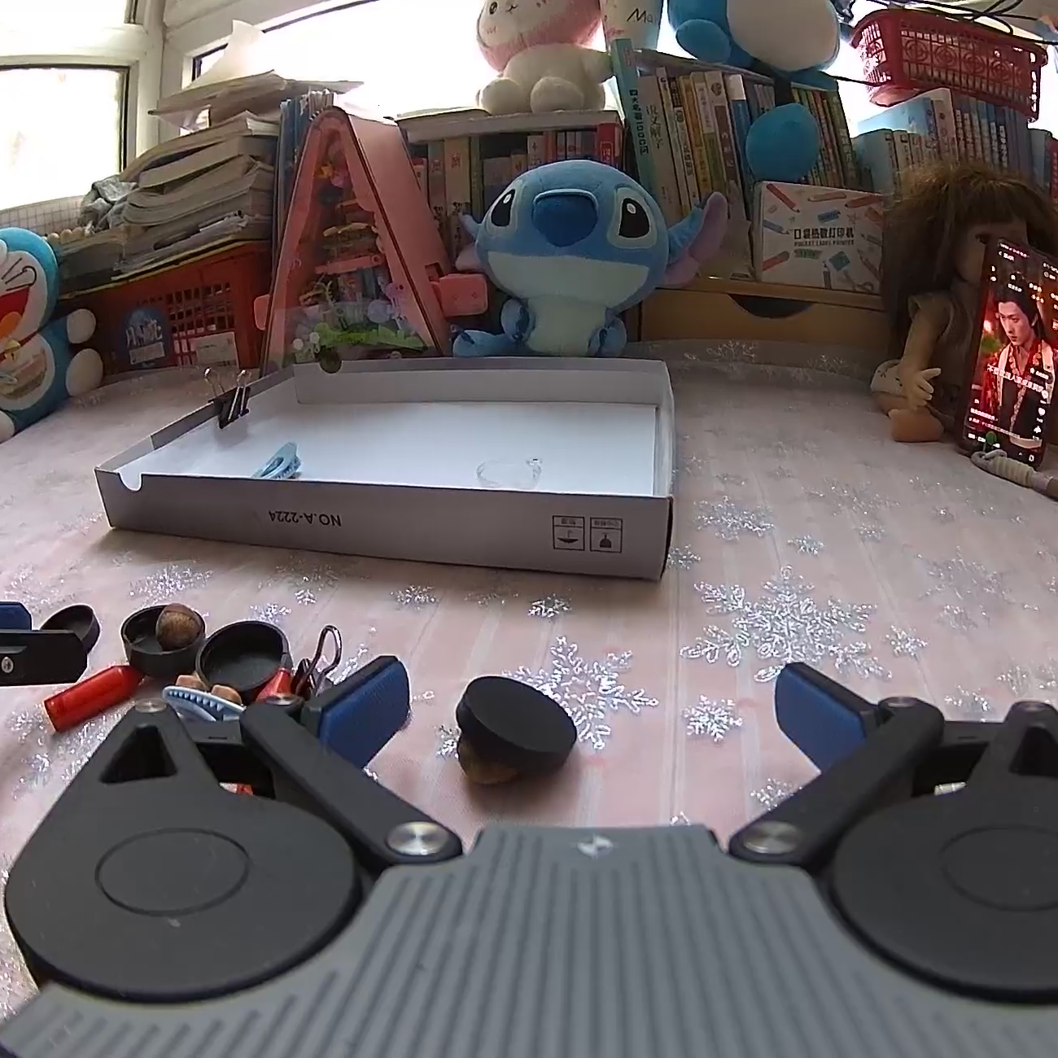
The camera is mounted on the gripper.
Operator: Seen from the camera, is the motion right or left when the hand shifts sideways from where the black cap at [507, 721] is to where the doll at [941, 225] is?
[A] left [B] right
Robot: B
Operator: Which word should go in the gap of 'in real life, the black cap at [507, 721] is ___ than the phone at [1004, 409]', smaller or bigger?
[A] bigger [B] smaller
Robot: B
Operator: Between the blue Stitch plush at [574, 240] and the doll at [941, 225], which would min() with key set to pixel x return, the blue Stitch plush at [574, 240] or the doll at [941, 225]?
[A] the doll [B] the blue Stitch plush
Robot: B
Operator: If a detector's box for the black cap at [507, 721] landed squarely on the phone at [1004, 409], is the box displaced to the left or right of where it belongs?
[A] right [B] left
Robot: A
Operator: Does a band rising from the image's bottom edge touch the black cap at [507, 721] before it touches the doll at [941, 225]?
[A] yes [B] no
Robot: A
